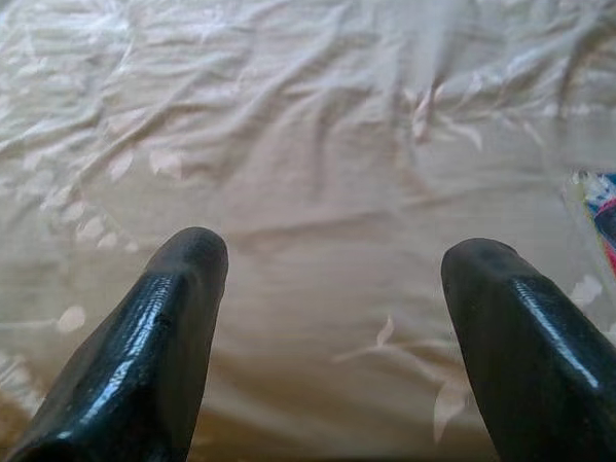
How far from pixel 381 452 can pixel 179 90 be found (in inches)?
14.63

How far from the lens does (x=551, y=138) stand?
377 mm

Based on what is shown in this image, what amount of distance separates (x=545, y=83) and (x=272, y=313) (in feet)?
1.16

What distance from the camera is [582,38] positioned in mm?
450

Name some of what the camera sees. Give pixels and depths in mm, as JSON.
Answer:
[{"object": "book", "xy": [607, 218], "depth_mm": 327}]

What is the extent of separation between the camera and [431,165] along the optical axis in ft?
1.19

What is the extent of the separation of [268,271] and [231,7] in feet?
1.16

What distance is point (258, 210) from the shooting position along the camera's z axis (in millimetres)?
340

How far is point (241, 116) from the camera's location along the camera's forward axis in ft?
1.29

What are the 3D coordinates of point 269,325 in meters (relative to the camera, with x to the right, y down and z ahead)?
(-0.028, 0.067, 0.292)

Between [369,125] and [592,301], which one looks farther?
[369,125]

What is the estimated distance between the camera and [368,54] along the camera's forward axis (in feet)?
1.45

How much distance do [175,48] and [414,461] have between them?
455mm

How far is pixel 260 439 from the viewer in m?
0.29

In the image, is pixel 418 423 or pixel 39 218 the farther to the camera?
pixel 39 218

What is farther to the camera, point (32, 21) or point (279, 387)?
point (32, 21)

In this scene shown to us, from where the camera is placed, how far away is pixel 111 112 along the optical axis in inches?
15.78

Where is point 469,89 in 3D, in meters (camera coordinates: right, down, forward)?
(0.160, -0.141, 0.409)
